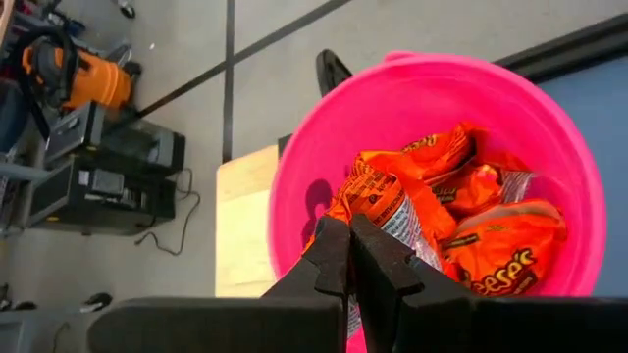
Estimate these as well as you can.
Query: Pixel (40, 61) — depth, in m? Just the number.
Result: 1.967
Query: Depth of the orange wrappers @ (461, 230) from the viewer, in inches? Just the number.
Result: 6.0
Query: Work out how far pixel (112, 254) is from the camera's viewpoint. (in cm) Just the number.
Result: 206.1
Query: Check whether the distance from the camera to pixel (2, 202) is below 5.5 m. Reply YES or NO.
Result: YES
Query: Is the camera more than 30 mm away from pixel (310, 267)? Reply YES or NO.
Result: YES
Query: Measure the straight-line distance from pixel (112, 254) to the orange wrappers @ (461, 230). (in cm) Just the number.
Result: 241.6
